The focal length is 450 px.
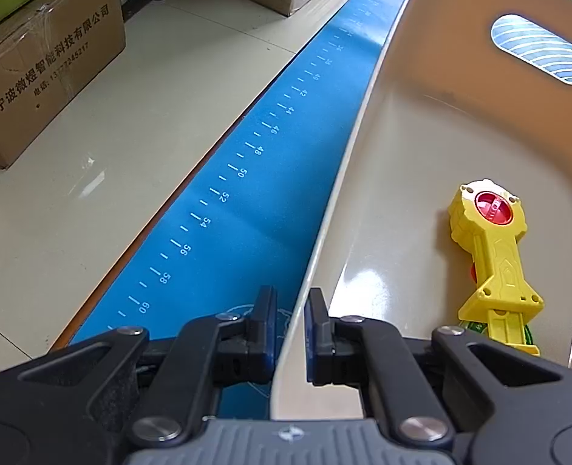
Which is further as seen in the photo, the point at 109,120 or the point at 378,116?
the point at 109,120

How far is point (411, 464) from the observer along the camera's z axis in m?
0.052

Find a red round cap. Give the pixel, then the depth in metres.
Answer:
(493, 207), 0.246 metres

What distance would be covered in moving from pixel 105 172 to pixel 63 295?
23.4 cm

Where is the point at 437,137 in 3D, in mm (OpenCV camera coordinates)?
(106, -66, 300)

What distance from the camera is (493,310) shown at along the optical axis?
8.33 inches

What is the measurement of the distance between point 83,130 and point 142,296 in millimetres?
678

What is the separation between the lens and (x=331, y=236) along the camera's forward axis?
24.9 cm

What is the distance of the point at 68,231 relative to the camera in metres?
0.710

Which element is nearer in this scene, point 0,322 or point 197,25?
point 0,322

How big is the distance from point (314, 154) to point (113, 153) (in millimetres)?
608

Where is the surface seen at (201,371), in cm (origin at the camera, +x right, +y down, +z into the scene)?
(-1.5, 2.5, 7.7)

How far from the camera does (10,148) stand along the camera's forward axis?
2.324 ft

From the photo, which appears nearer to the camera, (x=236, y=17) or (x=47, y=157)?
(x=47, y=157)

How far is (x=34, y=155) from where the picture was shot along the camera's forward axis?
2.469 ft

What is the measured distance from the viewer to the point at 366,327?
0.103 m

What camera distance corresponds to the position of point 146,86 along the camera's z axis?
33.64 inches

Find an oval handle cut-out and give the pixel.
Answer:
(543, 50)

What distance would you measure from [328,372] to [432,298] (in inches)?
6.49
